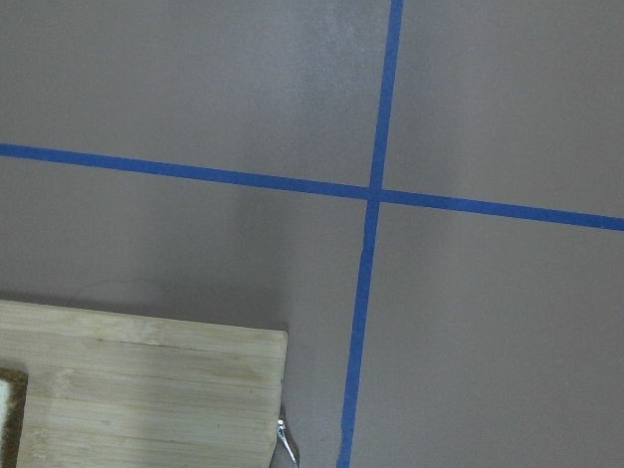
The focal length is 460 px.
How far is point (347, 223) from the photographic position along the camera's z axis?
373mm

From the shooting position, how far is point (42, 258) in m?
0.37

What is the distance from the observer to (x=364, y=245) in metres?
0.37

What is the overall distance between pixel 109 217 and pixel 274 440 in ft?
0.71

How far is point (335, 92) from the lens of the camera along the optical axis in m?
0.38

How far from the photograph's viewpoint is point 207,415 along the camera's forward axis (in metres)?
0.34

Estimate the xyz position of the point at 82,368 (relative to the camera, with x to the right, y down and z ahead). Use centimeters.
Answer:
(-17.1, 10.0, 34.3)

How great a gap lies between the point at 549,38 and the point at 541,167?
113 millimetres

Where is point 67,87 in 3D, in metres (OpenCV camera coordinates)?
(-0.204, -0.123, 0.383)

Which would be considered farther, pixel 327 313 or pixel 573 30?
pixel 573 30

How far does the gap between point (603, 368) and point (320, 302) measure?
229 millimetres

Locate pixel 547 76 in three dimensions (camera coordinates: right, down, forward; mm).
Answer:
(198, -132, 385)

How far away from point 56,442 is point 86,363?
0.06 m

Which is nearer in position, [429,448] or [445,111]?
[429,448]

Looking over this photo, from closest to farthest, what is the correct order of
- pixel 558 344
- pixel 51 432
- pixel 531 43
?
pixel 51 432, pixel 558 344, pixel 531 43

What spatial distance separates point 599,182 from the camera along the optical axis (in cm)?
37.6

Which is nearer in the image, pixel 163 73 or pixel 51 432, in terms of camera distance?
pixel 51 432

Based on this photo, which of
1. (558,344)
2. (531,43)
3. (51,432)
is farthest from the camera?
(531,43)

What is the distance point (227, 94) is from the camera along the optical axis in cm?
38.3

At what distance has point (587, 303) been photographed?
0.37 meters

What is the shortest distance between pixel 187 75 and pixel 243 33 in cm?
5.9

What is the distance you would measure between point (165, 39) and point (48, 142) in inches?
5.11

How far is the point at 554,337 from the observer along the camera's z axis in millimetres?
364
